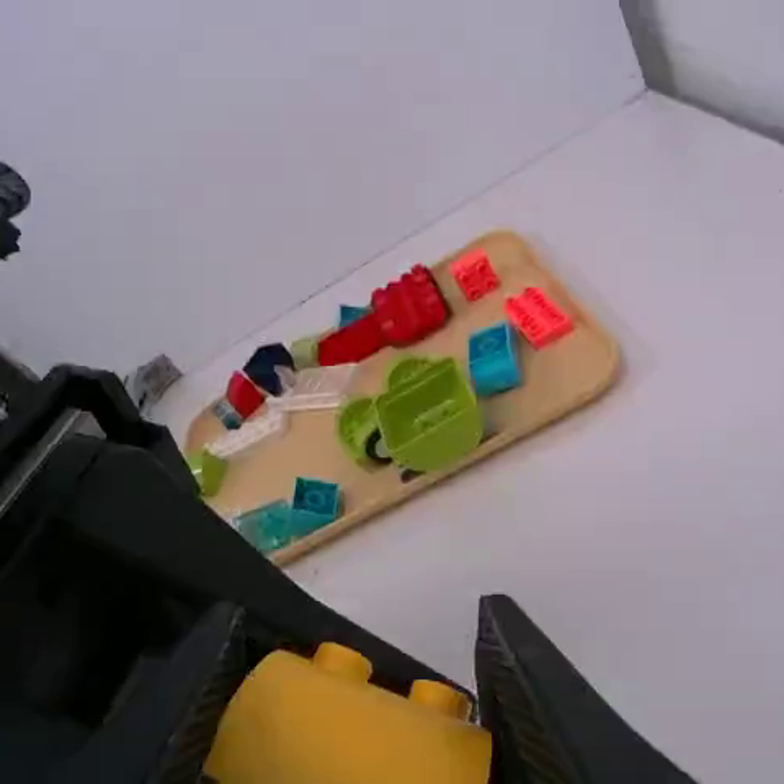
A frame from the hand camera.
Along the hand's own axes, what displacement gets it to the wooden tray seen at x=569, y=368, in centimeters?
13.7 right; 9.7 down; 32.9 forward
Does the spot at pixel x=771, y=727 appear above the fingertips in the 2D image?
Nope.
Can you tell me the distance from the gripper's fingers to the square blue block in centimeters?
37.2
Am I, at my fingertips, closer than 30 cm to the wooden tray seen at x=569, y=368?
Nope.
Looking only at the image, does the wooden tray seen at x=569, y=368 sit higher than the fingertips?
Yep.
